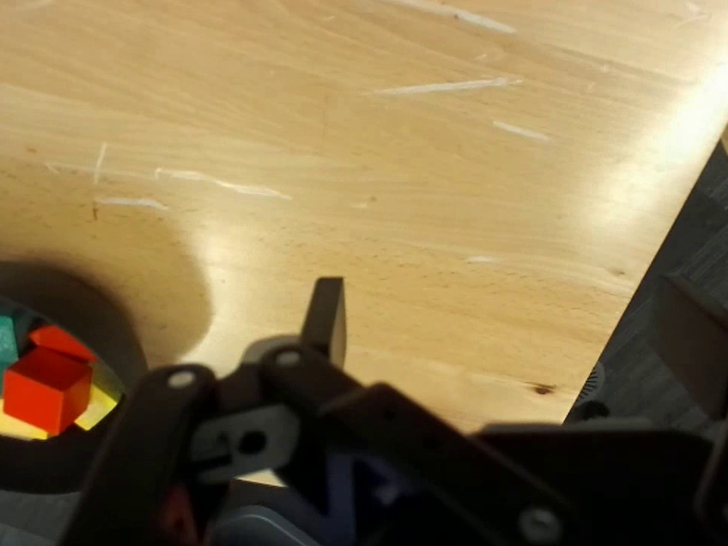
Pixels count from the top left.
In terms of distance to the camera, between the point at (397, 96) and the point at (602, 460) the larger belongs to the point at (397, 96).
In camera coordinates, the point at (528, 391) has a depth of 39.4 centimetres.
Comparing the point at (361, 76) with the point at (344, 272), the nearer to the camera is the point at (361, 76).
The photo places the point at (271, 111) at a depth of 31.4 centimetres.
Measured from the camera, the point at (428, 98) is 30.0 centimetres away.
